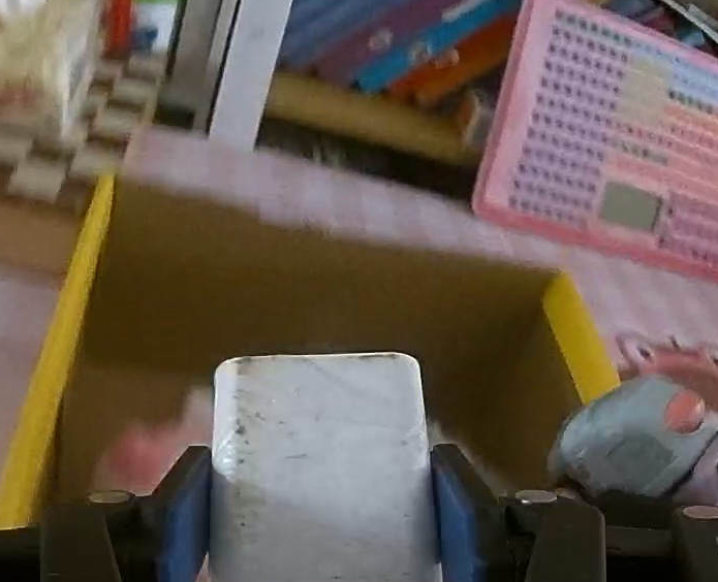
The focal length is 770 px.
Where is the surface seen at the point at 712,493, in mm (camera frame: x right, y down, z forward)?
(87, 50, 171)

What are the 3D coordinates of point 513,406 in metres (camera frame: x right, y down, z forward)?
(0.085, 0.063, 0.416)

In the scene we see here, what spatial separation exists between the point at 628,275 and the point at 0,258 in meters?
0.54

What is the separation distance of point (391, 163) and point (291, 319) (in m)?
0.36

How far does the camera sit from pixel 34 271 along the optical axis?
43.6 cm

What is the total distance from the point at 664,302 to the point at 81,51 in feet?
1.76

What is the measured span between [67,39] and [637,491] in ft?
1.40

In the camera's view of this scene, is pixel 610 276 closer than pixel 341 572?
No

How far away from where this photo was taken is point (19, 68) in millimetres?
427

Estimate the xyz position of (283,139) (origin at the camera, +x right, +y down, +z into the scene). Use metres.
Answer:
(-0.069, -0.139, 0.702)

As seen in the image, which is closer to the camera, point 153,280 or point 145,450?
point 145,450

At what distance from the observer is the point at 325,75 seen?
2.331ft

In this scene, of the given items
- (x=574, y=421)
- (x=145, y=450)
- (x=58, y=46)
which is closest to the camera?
(x=574, y=421)

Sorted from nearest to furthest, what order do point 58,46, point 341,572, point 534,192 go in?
1. point 341,572
2. point 58,46
3. point 534,192

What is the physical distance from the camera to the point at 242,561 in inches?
4.76

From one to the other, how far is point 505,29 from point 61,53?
1.385 ft

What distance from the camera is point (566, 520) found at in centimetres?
9.8

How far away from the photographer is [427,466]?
136 millimetres

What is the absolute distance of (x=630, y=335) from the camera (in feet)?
1.99

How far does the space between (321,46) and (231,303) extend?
0.39m

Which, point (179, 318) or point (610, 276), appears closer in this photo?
point (179, 318)

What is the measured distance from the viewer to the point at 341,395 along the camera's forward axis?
0.14 metres

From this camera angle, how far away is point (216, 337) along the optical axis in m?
0.40
